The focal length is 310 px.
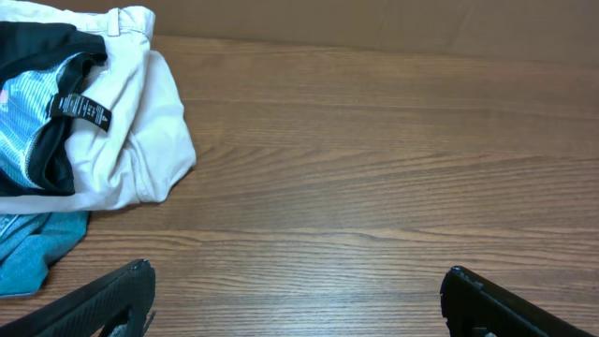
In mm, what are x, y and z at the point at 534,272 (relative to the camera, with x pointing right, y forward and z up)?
(273, 350, -121)

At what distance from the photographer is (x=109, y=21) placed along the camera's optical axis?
14.68 inches

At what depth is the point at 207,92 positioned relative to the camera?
469 mm

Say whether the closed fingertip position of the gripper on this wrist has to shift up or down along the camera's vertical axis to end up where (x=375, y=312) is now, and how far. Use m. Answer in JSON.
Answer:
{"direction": "down", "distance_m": 0.111}

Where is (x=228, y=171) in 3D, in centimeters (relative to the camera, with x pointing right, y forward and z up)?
(-9.1, 38.7, -0.3)

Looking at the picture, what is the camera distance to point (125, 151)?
0.33 metres

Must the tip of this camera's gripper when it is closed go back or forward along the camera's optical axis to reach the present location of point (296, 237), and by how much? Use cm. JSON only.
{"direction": "forward", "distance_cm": 25.0}

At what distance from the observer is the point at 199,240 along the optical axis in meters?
0.33

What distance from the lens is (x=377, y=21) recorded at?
0.54 metres

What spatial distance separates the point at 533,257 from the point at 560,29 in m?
0.47

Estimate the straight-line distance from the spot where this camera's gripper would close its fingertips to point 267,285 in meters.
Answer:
0.23

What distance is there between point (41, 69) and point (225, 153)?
0.20 metres

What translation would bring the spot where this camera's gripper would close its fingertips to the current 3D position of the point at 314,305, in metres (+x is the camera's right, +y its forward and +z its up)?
(0.015, 0.209, -0.103)

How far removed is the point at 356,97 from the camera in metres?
0.50

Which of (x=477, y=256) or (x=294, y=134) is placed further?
(x=294, y=134)

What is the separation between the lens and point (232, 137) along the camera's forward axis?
1.382ft

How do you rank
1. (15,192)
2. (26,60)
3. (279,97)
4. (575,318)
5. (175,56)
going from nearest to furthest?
1. (15,192)
2. (26,60)
3. (575,318)
4. (279,97)
5. (175,56)

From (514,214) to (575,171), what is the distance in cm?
15.5

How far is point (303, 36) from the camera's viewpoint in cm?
56.0

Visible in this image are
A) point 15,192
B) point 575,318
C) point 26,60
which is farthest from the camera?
point 575,318

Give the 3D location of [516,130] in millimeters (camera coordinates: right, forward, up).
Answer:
(354, 494, 64)

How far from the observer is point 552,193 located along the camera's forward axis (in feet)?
1.39

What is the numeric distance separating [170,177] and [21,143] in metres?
0.14

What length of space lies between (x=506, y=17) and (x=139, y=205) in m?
0.67

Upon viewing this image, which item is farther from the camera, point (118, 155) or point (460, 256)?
point (460, 256)

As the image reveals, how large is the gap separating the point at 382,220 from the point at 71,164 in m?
0.34

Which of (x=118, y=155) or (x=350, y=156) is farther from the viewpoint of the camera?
(x=350, y=156)
